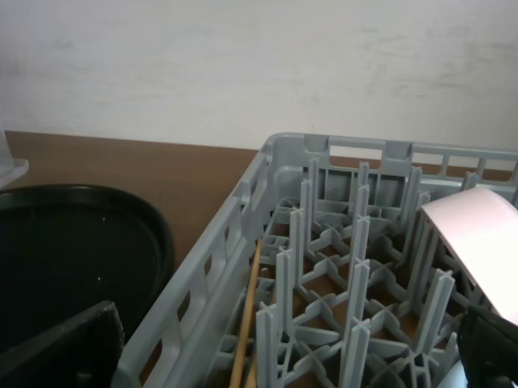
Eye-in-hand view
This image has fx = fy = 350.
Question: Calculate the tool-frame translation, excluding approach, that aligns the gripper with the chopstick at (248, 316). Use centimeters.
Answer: left by 3.1 centimeters, down by 14.2 centimeters

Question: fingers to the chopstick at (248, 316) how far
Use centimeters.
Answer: 20.7 centimeters

